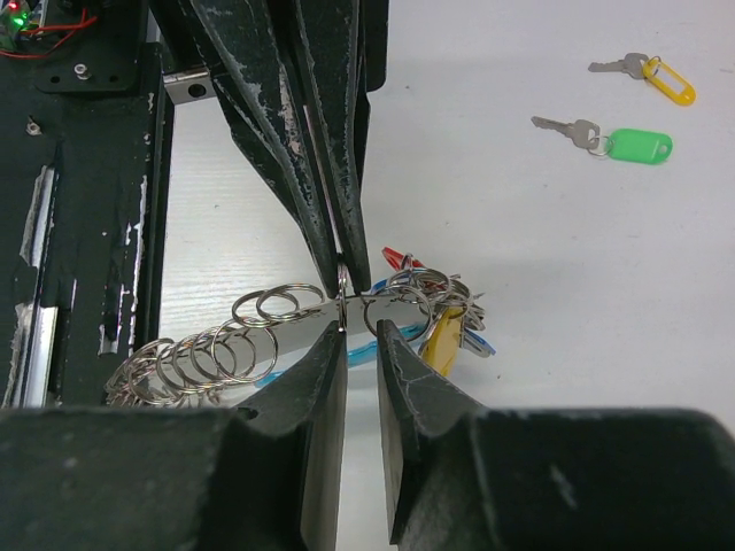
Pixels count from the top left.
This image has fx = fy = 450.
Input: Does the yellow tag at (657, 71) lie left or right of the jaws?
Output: right
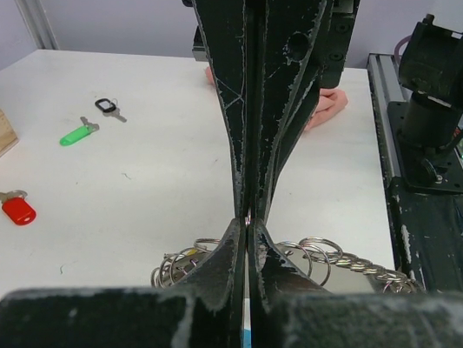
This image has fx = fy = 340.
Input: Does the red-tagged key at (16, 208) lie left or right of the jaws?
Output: left
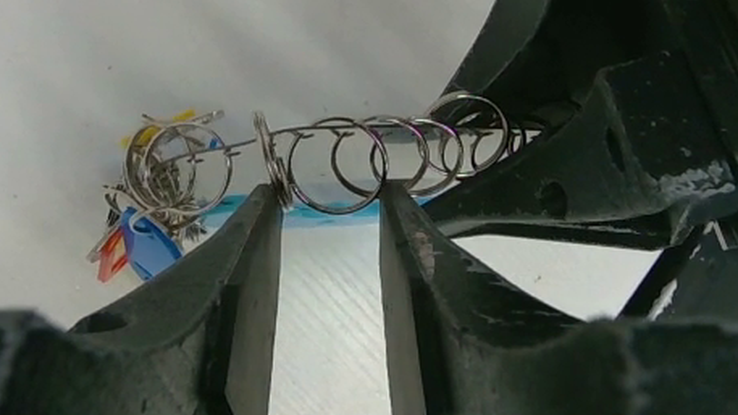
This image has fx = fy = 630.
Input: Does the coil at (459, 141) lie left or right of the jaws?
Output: right
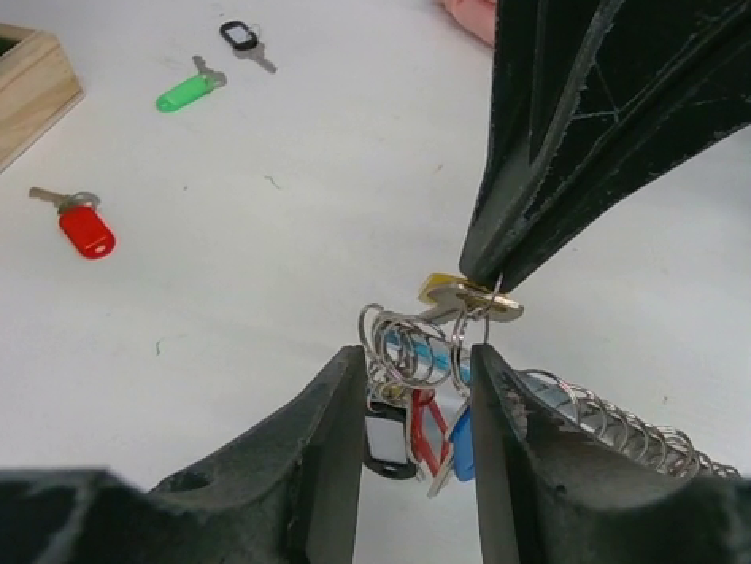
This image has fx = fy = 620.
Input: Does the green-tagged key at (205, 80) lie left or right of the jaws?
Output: left
